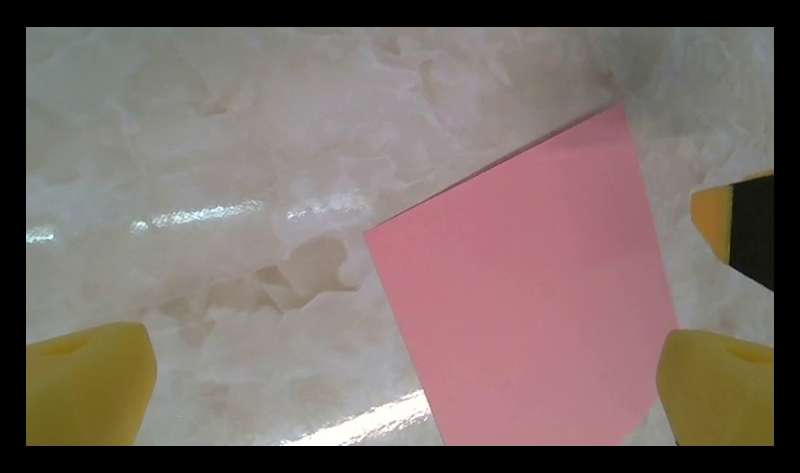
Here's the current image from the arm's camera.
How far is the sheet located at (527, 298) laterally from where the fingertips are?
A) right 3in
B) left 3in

A) right 3in

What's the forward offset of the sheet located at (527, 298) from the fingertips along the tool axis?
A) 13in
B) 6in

B) 6in

